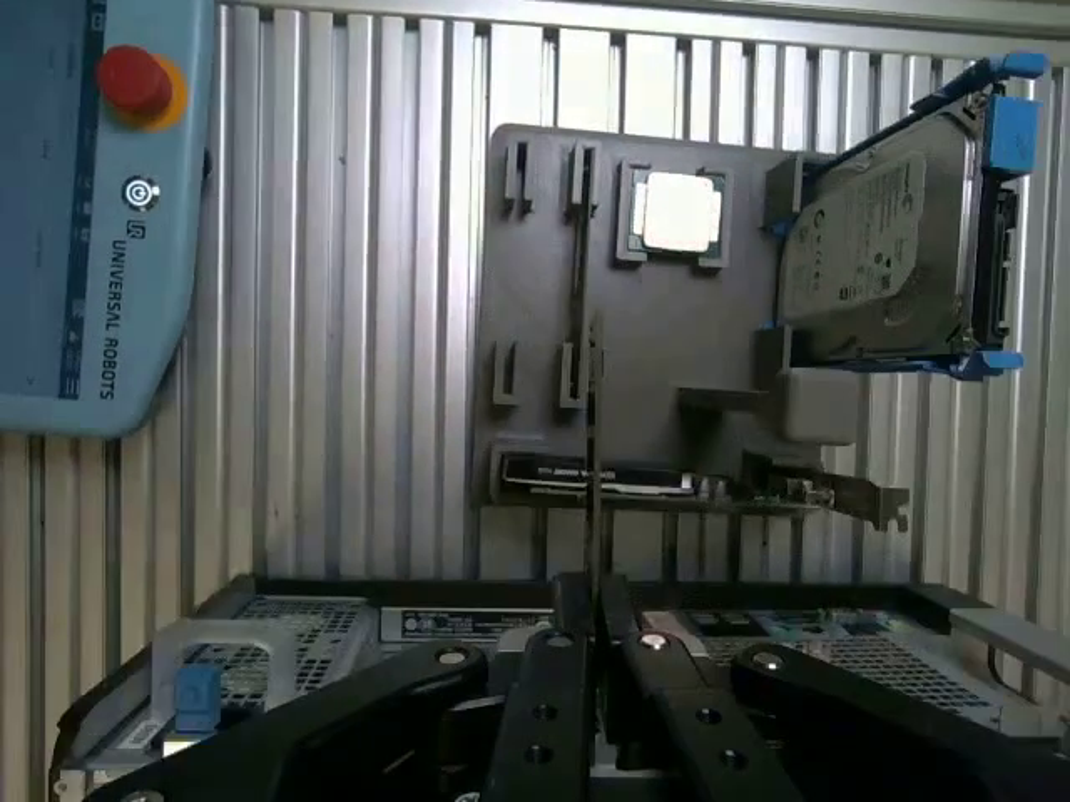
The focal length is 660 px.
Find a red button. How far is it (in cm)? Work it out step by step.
Location: (131, 79)
Endpoints: (112, 104), (156, 60)
Span in the image = √((156 - 112)² + (104 - 60)²) = 62 px
Real span ≈ 2.9 cm
Depth = focal length · real span / span in the image = 660 · 2.9 / 62 = 30.9 cm
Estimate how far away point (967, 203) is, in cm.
24.3
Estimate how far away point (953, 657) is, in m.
0.325
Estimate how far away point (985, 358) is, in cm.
23.2
